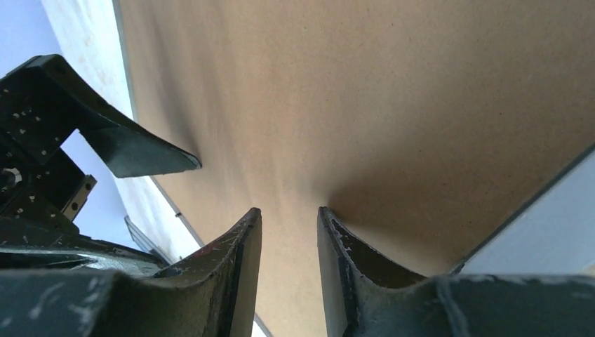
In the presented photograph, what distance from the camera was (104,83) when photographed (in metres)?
0.465

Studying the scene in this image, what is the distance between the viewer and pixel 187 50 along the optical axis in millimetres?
195

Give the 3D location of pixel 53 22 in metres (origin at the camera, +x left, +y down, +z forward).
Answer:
(0.476, -0.289, 0.584)

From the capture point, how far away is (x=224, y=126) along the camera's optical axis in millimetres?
196

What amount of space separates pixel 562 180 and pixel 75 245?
20.4cm

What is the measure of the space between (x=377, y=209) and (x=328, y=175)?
0.089ft

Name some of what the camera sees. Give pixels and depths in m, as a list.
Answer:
- sheet [386,105]: 0.105 m

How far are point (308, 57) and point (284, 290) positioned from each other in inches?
6.46

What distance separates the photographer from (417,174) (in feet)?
0.347

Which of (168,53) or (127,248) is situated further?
(168,53)

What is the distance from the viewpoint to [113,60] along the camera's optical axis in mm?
390

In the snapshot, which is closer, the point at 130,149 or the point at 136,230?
the point at 130,149

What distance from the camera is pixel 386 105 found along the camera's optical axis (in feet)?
0.343

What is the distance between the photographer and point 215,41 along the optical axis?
0.168 m

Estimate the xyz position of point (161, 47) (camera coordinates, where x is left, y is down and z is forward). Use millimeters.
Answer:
(100, -90, 221)

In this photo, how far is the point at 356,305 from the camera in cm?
6.1

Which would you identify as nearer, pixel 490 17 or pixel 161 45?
pixel 490 17

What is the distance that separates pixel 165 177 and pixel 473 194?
321 millimetres
